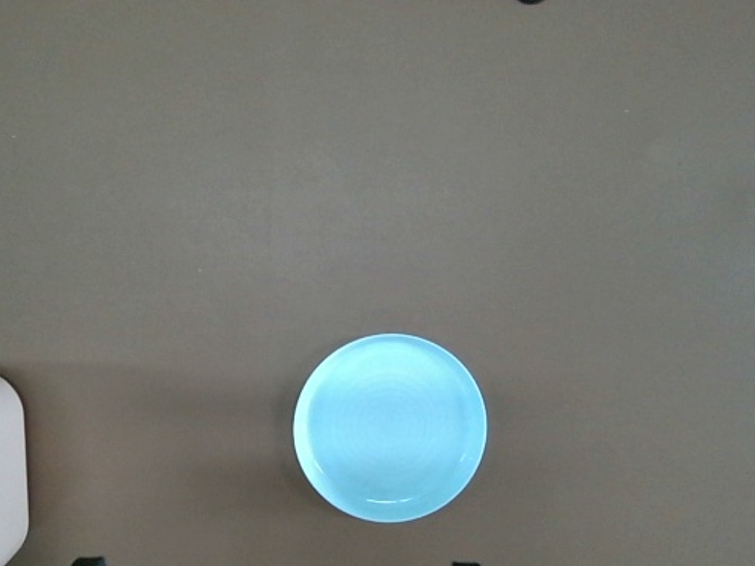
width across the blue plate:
18 centimeters
